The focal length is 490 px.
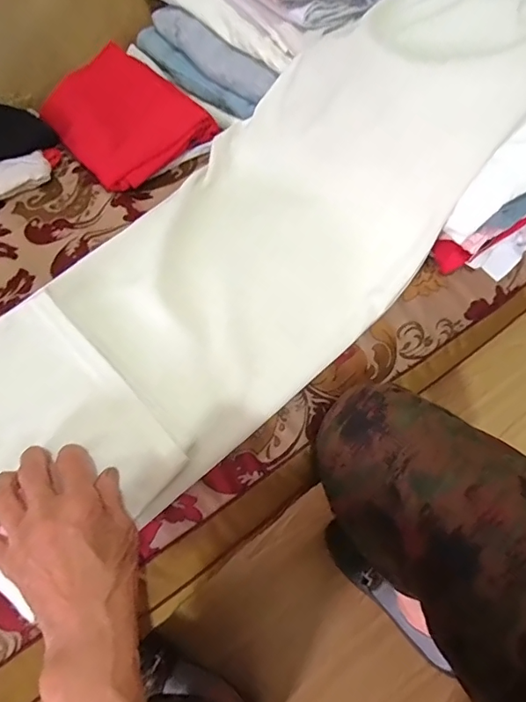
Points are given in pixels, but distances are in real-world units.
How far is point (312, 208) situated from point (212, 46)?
28.7 cm

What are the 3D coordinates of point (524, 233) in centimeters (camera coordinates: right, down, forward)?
(27.2, -12.2, 50.9)

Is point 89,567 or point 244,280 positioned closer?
point 89,567

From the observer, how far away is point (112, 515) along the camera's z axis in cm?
33.7

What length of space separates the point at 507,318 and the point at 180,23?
54.4 cm

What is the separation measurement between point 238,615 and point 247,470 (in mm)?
435

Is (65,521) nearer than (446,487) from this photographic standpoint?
Yes

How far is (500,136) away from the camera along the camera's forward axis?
45.6 centimetres

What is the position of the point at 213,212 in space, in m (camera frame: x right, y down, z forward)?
(-0.051, -0.143, 0.506)

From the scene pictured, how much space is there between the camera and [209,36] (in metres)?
0.615

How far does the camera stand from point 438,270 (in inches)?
19.33

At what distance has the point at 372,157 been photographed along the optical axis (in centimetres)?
49.2

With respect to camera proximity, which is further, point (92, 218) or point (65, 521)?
point (92, 218)

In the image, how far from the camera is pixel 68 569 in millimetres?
302

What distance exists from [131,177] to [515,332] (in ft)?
2.542

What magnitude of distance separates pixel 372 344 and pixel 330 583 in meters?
0.519

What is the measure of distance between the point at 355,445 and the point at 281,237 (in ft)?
0.740

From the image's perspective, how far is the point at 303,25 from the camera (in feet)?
1.853

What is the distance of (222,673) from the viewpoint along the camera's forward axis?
2.247ft

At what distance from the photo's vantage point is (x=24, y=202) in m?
0.584

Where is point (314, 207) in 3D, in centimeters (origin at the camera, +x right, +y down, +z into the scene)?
(5.3, -14.7, 50.1)

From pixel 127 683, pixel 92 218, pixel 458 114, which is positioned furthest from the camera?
pixel 92 218

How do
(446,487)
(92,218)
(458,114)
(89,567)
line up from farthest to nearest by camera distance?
(92,218) → (458,114) → (446,487) → (89,567)
